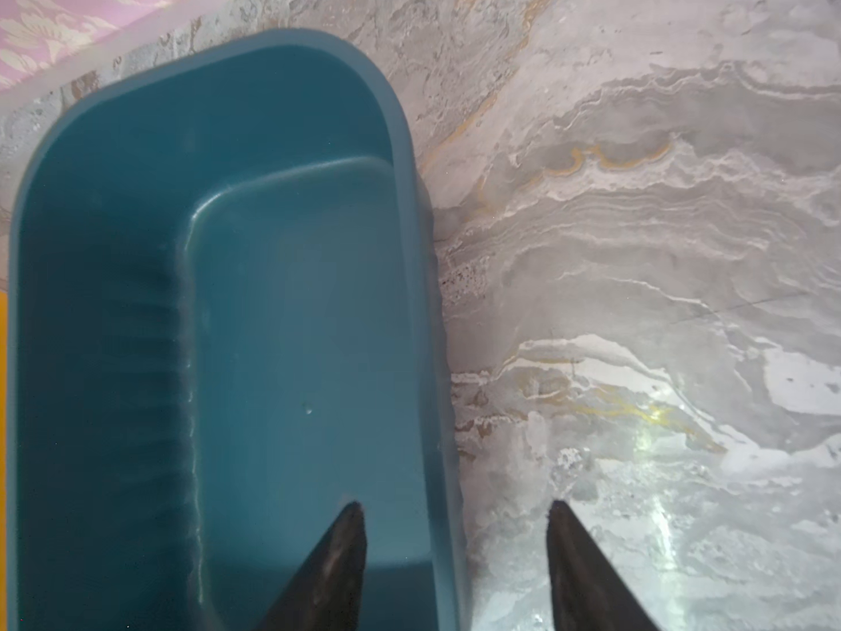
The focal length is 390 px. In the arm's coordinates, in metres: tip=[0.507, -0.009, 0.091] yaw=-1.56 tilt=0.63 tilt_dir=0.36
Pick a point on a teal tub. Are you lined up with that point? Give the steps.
Teal tub: pixel (268, 326)
Going straight down, the gripper lands at: (489, 451)
Error right in the image ≈ -0.107 m
Error up in the image ≈ 0.051 m
Image right, in the arm's axes = (cos(yaw), sin(yaw)) = (cos(-1.56), sin(-1.56)) = (0.011, -1.000)
Image up, in the arm's axes = (-sin(yaw), cos(yaw)) = (1.000, 0.011)
Move = error right × image right + error up × image up = -0.107 × (0.011, -1.000) + 0.051 × (1.000, 0.011) = (0.050, 0.108) m
Goal = tip + move = (0.507, -0.009) + (0.050, 0.108) = (0.557, 0.099) m
Length of the move = √(0.050² + 0.108²) = 0.119 m
Lined up (within 0.02 m)? 0.119 ≥ 0.02, so no
